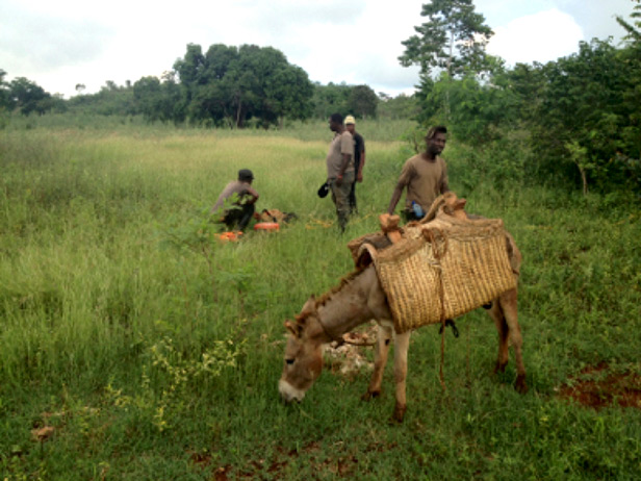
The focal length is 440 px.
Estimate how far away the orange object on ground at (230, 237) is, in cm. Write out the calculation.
Endpoints: (217, 235), (242, 235)
Actual size ≈ 35.9 cm
Size in pixels = 242 − 217 = 25 px
Depth = focal length × actual size / size in pixels = 440 × 35.9 / 25 = 631.8 cm
